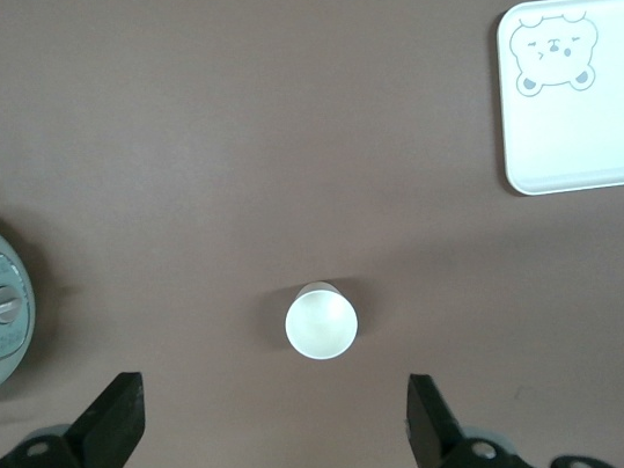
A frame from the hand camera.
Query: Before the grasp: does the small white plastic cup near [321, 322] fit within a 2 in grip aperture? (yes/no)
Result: No.
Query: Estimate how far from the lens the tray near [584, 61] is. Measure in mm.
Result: 525
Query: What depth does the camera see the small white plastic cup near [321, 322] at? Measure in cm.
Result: 49.2
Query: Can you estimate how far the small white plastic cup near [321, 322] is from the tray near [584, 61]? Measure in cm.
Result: 43.3
